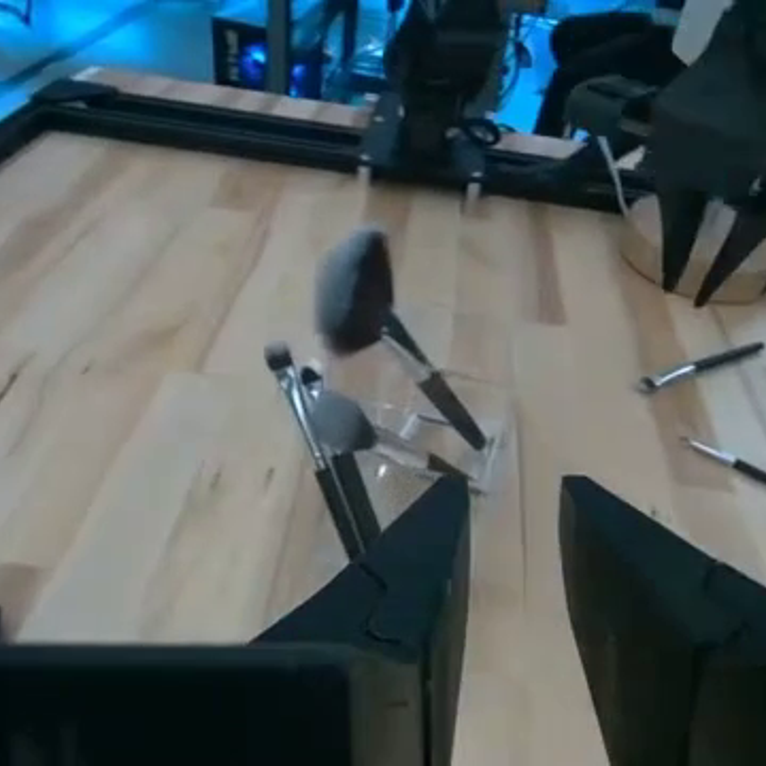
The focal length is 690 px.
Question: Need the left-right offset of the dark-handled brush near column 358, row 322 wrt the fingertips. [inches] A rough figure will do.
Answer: Probably 2 inches to the left.

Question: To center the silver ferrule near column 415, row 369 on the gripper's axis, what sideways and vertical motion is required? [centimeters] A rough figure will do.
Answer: Shift 3 centimeters to the left and 6 centimeters down.

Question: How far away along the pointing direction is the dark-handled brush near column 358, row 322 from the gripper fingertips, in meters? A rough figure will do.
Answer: 0.20 meters ahead.

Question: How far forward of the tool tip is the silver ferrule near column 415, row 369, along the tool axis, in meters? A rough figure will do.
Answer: Something like 0.24 meters.

